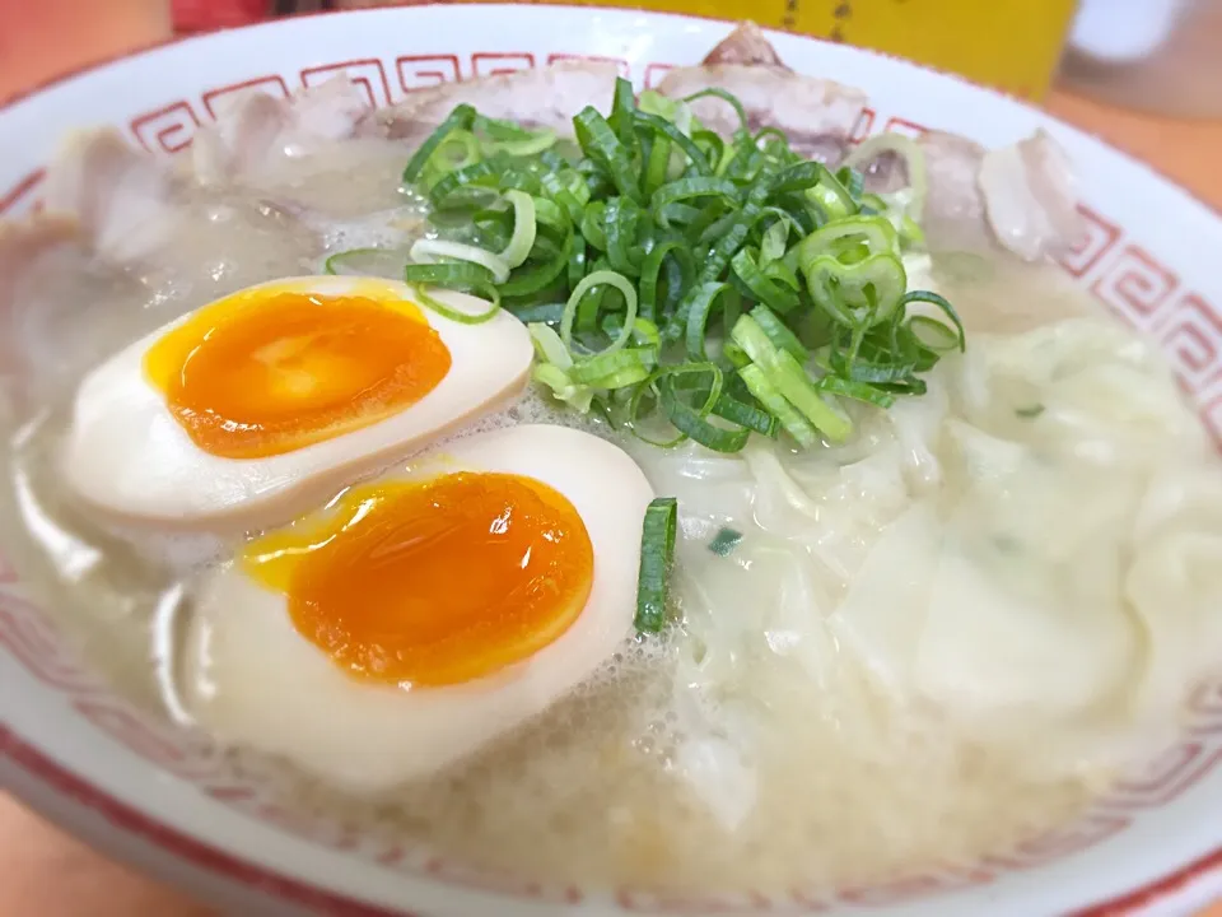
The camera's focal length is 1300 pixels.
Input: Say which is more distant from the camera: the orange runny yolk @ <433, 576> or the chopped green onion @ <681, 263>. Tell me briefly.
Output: The chopped green onion, by depth.
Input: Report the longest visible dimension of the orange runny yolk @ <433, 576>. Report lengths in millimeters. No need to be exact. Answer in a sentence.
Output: That's around 35 millimeters.
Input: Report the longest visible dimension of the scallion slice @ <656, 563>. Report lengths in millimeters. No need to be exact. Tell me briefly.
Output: Roughly 15 millimeters at its longest.
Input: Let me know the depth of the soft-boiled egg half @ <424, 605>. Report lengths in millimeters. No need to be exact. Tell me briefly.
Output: Roughly 130 millimeters.
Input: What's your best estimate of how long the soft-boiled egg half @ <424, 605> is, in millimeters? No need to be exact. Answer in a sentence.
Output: It comes to about 51 millimeters.
